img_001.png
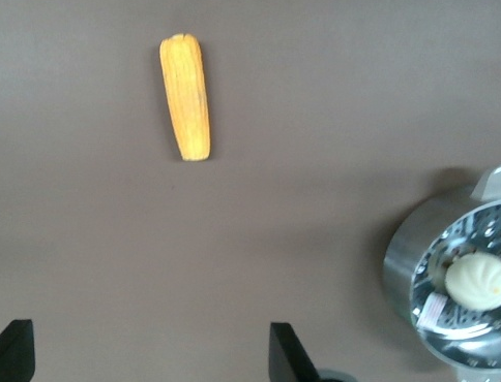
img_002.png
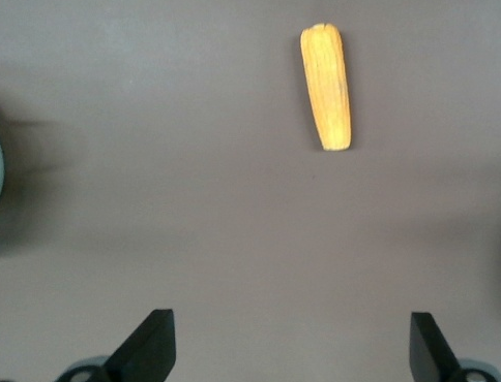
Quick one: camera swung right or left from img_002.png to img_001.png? right
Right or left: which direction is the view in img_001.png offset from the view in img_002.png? right
